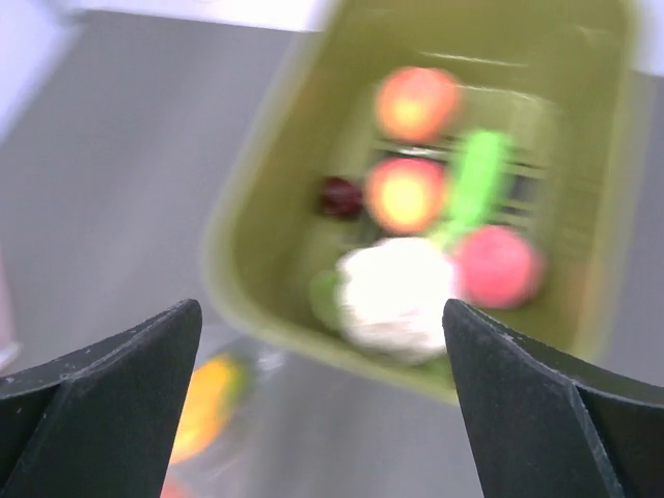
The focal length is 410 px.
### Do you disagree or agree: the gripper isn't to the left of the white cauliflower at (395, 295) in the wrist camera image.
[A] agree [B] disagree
[B] disagree

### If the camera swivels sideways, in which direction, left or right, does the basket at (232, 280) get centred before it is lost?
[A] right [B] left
[B] left

